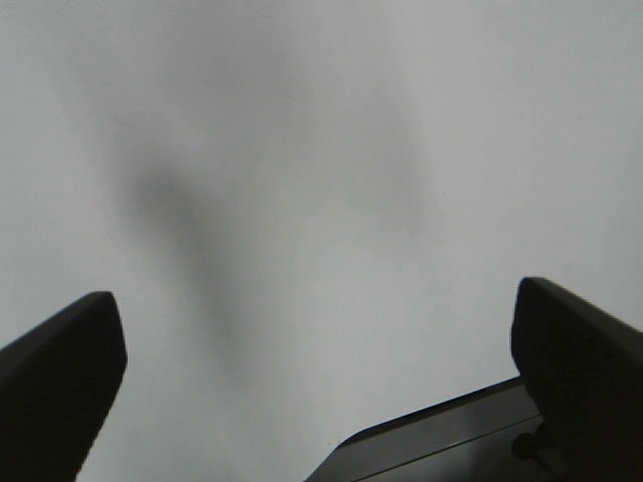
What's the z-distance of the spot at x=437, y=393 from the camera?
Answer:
I'd say 30.8 centimetres.
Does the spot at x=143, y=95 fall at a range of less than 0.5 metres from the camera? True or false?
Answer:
True.
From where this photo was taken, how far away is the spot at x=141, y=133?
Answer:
24.5 centimetres.
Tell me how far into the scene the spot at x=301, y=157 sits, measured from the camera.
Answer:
That's 26.6 centimetres.
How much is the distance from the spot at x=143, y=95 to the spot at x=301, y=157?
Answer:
Somewhere around 8.4 centimetres.
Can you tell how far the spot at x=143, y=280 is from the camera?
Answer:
It's 25.7 centimetres away.
